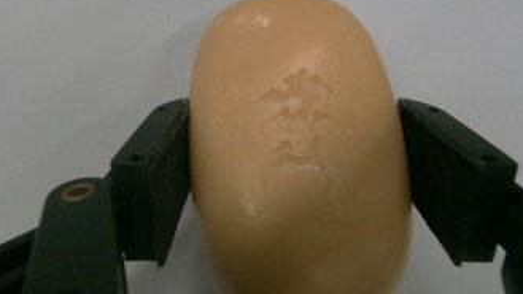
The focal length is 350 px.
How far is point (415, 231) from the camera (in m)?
0.12
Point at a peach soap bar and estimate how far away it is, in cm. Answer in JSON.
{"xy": [298, 159], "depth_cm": 7.8}
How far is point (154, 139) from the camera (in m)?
0.08
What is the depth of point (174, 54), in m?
0.14
